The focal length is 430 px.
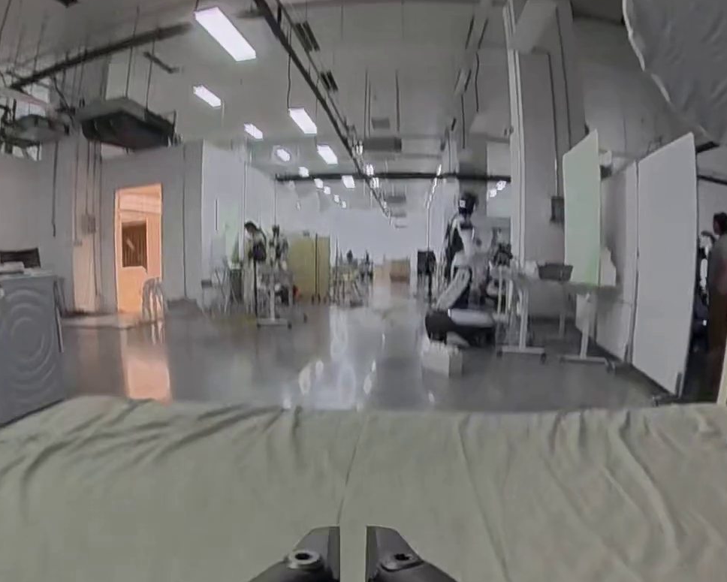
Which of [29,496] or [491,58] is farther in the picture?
[491,58]

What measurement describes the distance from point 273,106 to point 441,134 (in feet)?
10.476

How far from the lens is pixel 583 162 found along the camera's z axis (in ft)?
12.813

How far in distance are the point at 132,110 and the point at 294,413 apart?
665.8 cm

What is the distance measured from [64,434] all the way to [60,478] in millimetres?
233

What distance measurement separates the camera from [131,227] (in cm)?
684.0

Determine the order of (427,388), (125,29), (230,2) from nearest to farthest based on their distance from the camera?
(427,388)
(230,2)
(125,29)

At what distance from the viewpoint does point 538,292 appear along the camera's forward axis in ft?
17.569

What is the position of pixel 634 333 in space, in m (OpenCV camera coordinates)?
(2.289, 0.293, 3.140)

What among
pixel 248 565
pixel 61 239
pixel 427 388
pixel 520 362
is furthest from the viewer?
pixel 61 239

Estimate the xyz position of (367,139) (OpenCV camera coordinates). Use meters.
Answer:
(0.085, -2.853, 7.756)

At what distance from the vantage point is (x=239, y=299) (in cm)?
676.8

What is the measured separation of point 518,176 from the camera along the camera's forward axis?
5.851 m

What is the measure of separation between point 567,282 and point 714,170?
701.6 centimetres

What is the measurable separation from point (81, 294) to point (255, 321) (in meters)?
3.476

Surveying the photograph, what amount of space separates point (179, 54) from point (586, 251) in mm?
6875

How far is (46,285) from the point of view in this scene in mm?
2167

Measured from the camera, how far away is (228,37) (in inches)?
163.76

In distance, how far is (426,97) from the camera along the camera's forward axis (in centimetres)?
763.2

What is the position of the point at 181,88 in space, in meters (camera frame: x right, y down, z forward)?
(-3.251, -3.773, 6.875)

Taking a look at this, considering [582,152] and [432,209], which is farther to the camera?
[432,209]

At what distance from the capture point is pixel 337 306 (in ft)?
23.084

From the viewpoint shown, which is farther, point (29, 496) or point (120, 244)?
point (120, 244)
